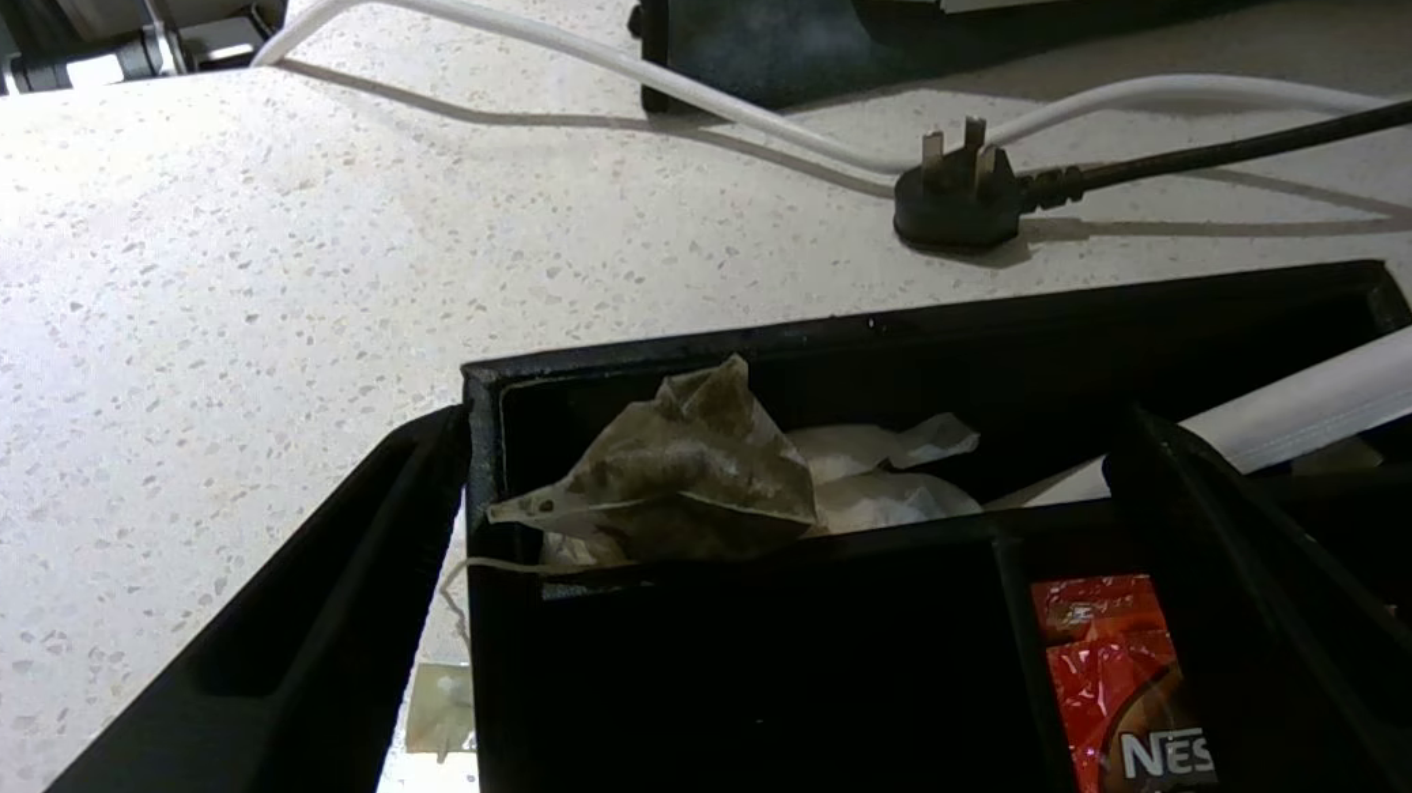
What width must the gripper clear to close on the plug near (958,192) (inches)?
About 1.5 in
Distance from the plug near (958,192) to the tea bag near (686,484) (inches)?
About 7.2 in
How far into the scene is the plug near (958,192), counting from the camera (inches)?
About 10.4 in
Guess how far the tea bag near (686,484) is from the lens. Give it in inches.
About 4.8 in
